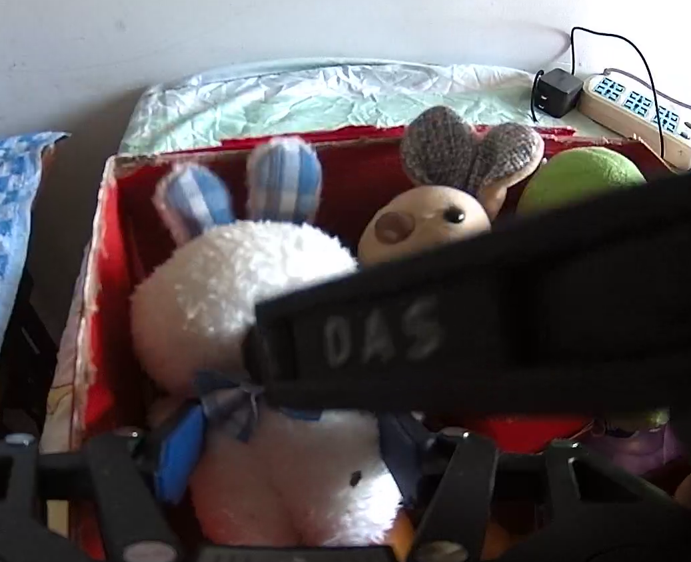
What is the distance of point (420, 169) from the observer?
0.683 feet

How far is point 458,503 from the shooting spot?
0.075m

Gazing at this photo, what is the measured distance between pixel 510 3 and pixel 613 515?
0.593 m

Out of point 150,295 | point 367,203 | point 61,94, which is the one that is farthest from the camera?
point 61,94

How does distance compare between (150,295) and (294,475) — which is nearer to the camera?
(294,475)

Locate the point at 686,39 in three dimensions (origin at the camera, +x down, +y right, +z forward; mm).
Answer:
(-359, 522, 550)

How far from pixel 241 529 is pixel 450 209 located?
5.10 inches

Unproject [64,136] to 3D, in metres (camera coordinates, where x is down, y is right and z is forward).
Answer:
(-0.160, -0.301, 0.462)

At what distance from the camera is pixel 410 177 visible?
0.712 ft

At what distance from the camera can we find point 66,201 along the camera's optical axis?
59.1 cm

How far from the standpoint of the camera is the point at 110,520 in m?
0.064

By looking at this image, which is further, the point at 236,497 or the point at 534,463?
the point at 236,497

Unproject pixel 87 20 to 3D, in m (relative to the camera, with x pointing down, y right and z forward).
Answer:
(-0.287, -0.273, 0.432)

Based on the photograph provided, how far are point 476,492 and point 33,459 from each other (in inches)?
3.26

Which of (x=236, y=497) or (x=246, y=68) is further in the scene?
(x=246, y=68)

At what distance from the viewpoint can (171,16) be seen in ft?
1.493

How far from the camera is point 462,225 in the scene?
0.176 m

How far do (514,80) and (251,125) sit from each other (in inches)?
12.85

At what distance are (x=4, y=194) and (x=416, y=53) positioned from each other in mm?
471

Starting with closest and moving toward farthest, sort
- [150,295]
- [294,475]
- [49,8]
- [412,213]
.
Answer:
[294,475]
[150,295]
[412,213]
[49,8]

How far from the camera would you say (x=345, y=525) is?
12.9 cm

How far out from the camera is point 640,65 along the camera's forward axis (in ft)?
1.908

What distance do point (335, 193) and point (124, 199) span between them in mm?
93
